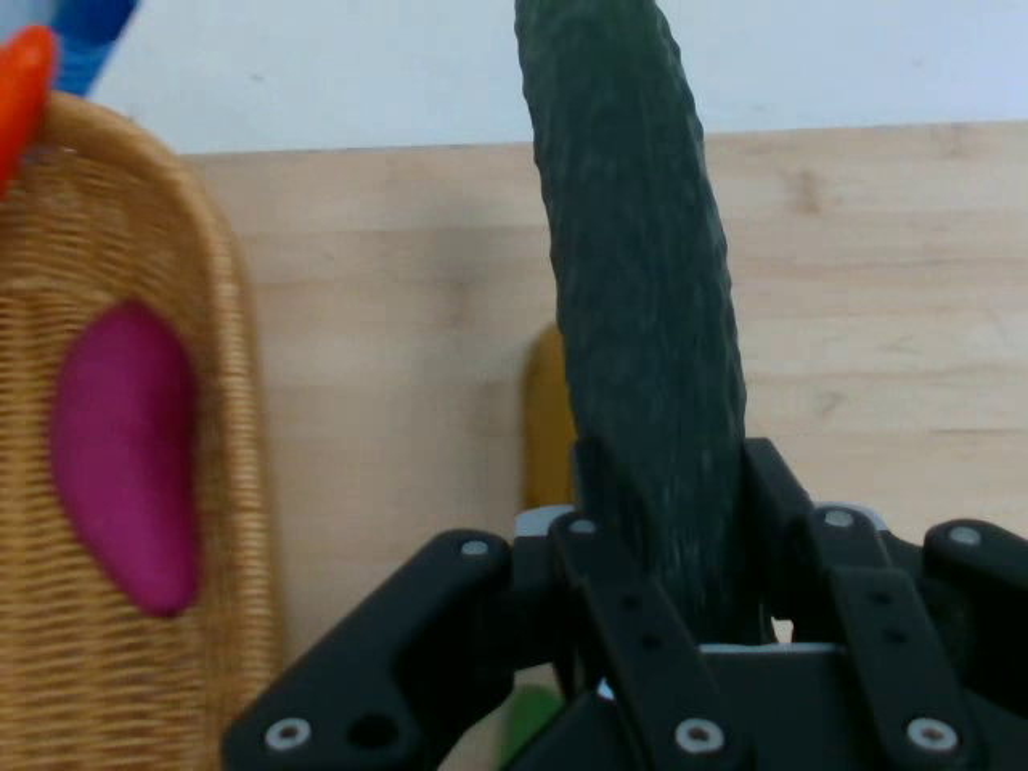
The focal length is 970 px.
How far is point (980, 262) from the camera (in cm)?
38.3
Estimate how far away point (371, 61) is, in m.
0.464
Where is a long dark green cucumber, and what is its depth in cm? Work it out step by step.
Pixel: (636, 252)
Endpoints: (561, 331), (731, 306)
Size in the image = sqrt((731 - 561)^2 + (331 - 306)^2) = 172 px
Actual size ≈ 3.3 cm
Depth = focal length * actual size / size in the image = 970 * 3.3 / 172 = 18.6 cm
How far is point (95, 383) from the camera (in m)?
0.334
